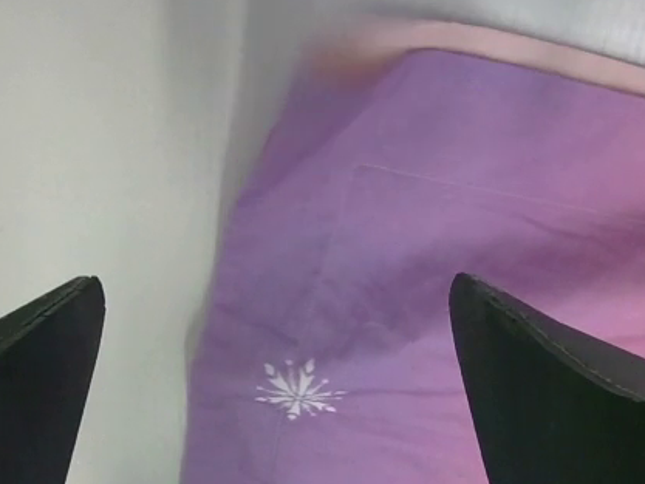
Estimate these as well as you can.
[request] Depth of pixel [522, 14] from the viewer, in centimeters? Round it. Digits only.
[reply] 21
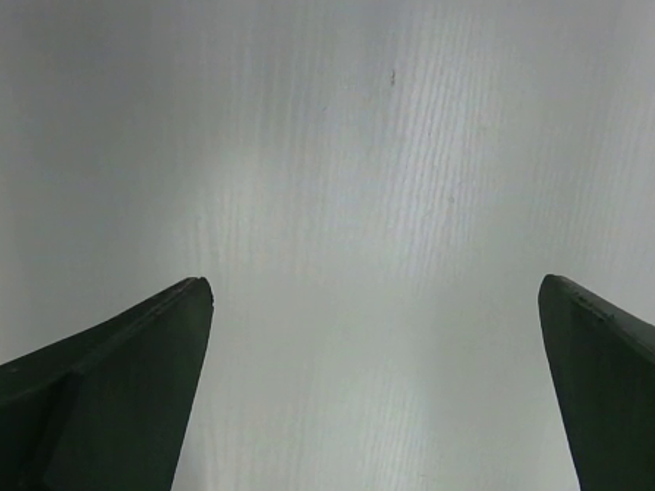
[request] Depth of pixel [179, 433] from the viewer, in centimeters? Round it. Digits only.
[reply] 13
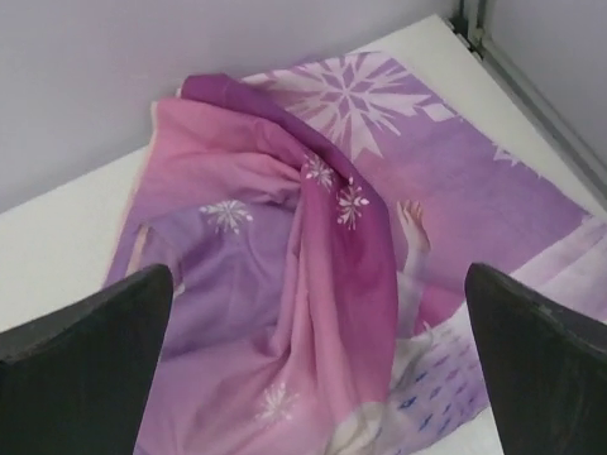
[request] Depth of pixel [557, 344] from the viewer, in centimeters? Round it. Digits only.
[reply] 9
